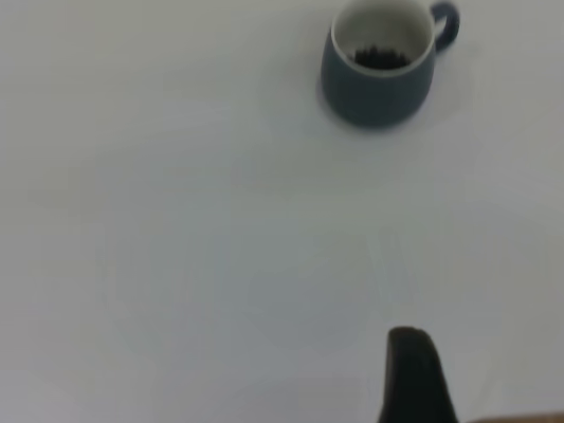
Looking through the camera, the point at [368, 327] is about fifty-one centimetres away.
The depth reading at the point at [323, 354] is fifty-one centimetres.
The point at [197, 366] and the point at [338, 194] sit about eighteen centimetres from each other.
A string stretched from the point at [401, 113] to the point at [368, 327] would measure eighteen centimetres.
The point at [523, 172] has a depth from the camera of fifty-five centimetres.
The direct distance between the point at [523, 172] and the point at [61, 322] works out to forty centimetres.
